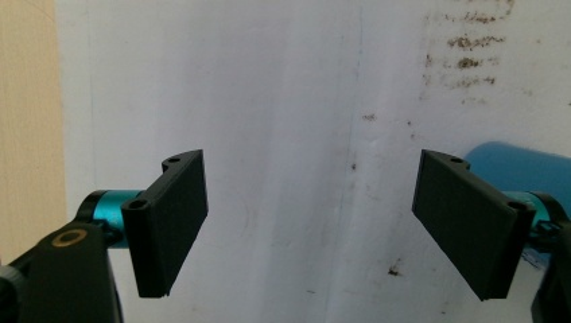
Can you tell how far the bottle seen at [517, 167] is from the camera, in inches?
6.6 inches.
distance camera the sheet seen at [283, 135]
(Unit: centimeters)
18.8 centimeters.
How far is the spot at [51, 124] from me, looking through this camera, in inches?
8.5 inches.
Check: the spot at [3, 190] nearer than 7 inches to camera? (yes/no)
No.
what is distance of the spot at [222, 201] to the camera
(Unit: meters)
0.202 meters.
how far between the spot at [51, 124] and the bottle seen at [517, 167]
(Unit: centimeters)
31.5 centimeters.
